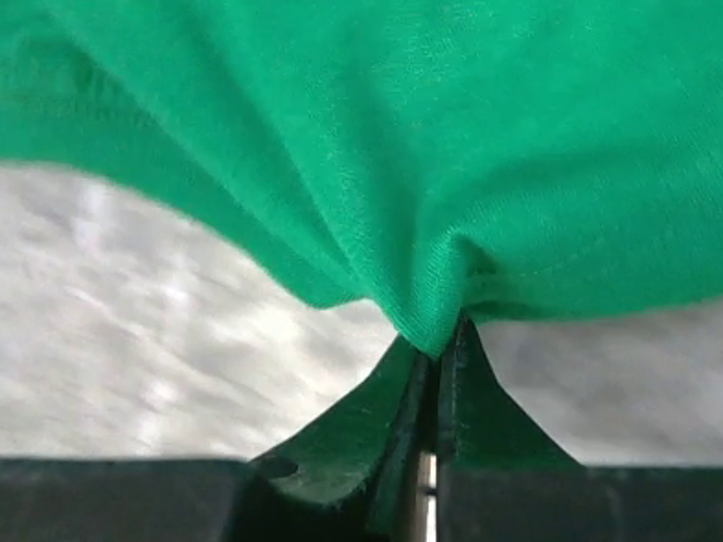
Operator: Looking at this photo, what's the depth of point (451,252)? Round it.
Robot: about 13cm
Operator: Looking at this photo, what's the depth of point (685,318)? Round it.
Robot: about 13cm
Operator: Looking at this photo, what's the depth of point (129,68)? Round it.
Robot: about 16cm
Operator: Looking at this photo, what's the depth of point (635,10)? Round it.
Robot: about 11cm
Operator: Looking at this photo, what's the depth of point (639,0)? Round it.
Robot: about 11cm
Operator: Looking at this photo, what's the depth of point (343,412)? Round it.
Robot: about 10cm
